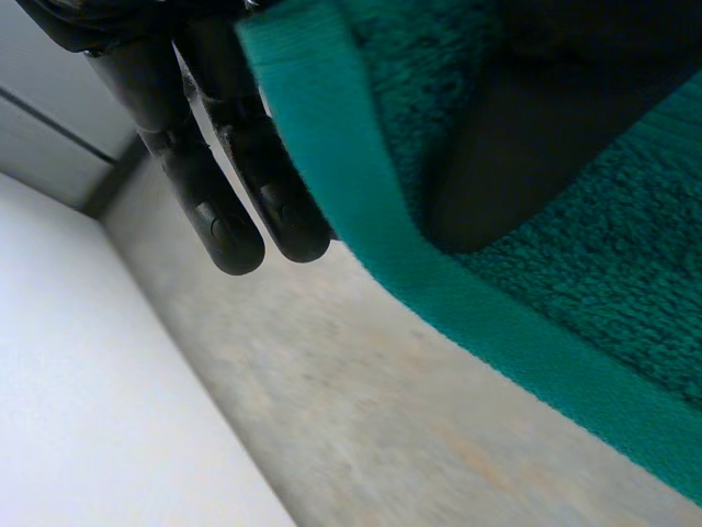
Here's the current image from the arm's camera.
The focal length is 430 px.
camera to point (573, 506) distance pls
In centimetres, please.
Close to 43 cm.

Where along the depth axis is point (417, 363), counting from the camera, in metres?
It's roughly 0.57 m from the lens.

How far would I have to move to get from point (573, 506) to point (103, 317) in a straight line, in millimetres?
They're about 715 mm apart.

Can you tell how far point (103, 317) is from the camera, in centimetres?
Somewhere near 71 cm.

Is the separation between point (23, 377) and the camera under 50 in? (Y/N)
Y.

